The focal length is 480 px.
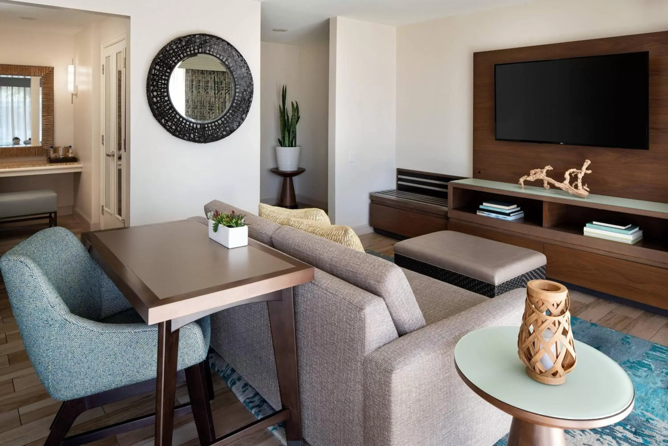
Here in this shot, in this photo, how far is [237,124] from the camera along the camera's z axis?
4.22 metres

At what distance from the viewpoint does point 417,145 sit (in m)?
5.30

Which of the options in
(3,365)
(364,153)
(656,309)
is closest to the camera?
(3,365)

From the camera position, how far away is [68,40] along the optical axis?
5973 mm

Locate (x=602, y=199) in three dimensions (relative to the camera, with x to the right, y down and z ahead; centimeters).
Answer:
(201, -17, 360)

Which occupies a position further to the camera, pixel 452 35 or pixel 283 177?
pixel 283 177

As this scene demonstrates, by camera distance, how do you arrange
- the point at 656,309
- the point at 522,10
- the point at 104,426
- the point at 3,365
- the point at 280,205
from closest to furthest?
the point at 104,426 < the point at 3,365 < the point at 656,309 < the point at 522,10 < the point at 280,205

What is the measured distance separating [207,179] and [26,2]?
174cm

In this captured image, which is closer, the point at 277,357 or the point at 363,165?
the point at 277,357

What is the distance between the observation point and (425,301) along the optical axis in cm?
228

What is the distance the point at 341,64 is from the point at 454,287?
320cm

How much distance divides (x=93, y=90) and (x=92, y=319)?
157 inches

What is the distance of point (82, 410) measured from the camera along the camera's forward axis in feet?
5.26

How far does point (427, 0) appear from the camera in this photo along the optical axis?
163 inches

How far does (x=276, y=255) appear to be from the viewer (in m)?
1.82

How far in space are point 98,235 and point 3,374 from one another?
105cm

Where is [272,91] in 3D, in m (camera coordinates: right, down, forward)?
(-0.86, -1.84, 6.73)

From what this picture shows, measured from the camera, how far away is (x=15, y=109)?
228 inches

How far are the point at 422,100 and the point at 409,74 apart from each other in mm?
359

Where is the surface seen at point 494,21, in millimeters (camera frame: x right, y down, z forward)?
(1469, -1843, 4414)

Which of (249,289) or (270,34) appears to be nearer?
(249,289)

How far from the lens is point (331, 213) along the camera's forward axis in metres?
5.13

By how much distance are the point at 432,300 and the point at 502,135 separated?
2.64m
